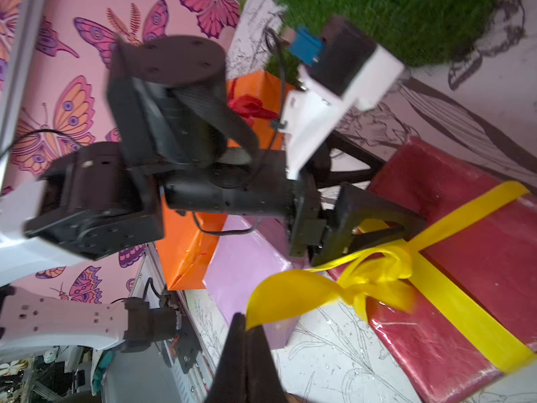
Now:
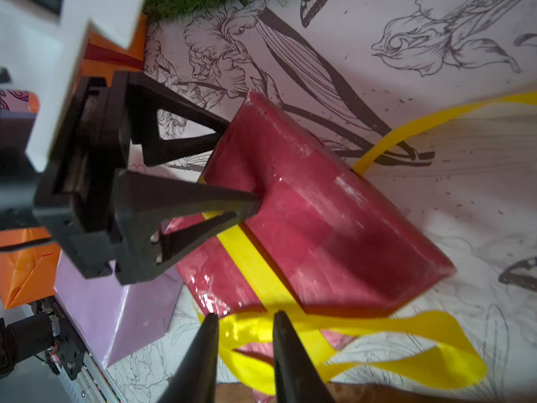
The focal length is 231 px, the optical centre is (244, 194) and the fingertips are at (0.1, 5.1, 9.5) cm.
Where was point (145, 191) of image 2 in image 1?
[361, 195]
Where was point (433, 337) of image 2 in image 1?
out of view
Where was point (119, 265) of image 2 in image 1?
[318, 249]
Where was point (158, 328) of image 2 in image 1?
[282, 336]
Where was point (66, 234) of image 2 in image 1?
[304, 217]
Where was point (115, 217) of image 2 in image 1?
[337, 210]
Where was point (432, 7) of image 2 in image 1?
out of view
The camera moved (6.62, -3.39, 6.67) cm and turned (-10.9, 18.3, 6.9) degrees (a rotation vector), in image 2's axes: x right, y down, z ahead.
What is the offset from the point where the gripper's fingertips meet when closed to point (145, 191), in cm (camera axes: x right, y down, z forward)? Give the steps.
Same point in image 1: (361, 195)
Lens distortion: small
With the camera's turn undone = (361, 195) rotated by (10.9, -18.3, -6.9) degrees = (277, 144)
Disparity in x = 277 - 145 = 132 px
Pixels from centre = 277 - 244 = 33 px
Depth = (focal length * move right - pixels from centre * move ahead) / disparity = (231 * 6.62 - 33 * 6.67) / 132 = (1529.22 - 220.11) / 132 = 1309.11 / 132 = 9.9 cm
Right of the camera = (x - centre x) * depth / focal length = (145 - 244) * 9.9 / 231 = -4.2 cm
Down from the camera = (y - centre y) * depth / focal length = (191 - 194) * 9.9 / 231 = -0.1 cm
From the fingertips = (right, down, depth) - fingertips = (-4.2, -0.1, 9.9) - (0.1, 5.1, 9.5) = (-4.3, -5.2, 0.4) cm
Would the fingertips close on that exact spot? no
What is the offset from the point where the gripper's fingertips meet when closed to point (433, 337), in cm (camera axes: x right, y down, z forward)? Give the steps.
Same point in image 1: out of view, so can't triangulate
Estimated depth: about 10.1 cm
Right of the camera: about 8.3 cm
Down from the camera: about 5.8 cm
From the fingertips = (right, down, depth) - fingertips = (8.3, 5.8, 10.1) - (0.1, 5.1, 9.5) = (8.2, 0.7, 0.6) cm
Would the fingertips close on that exact spot? no
